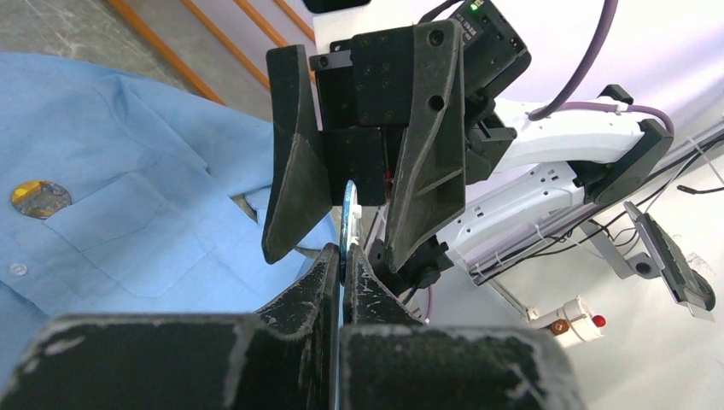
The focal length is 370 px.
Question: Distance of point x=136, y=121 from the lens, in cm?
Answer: Depth: 45.8 cm.

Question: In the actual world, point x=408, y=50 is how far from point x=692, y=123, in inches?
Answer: Around 31.2 in, point to point.

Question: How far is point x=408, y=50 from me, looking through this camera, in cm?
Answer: Point x=408, y=50 sits about 19.1 cm away.

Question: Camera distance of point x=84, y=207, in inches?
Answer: 14.4 in, roughly.

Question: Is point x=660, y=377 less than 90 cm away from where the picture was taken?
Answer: no

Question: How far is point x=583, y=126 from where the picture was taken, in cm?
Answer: Depth: 37.6 cm.

